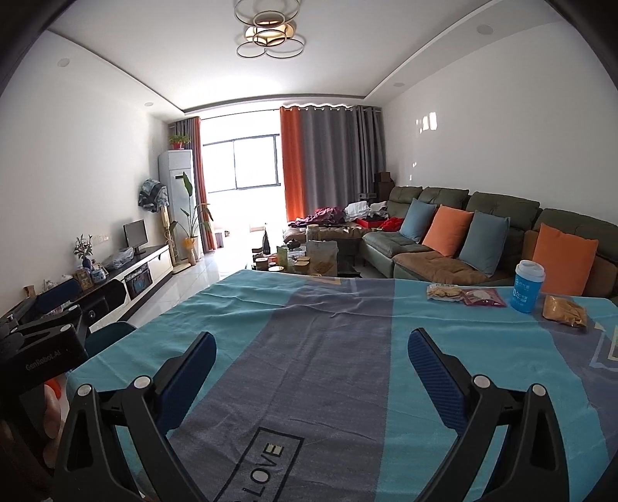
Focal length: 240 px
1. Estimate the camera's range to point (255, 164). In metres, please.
It's roughly 3.861 metres from the lens.
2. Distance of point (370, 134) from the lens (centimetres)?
About 355.0 centimetres.
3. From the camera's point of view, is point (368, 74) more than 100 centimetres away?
Yes
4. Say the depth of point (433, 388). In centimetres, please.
Looks like 7.5 centimetres.
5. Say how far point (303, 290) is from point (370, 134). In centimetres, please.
roughly 404.1 centimetres
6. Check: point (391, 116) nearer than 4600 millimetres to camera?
Yes
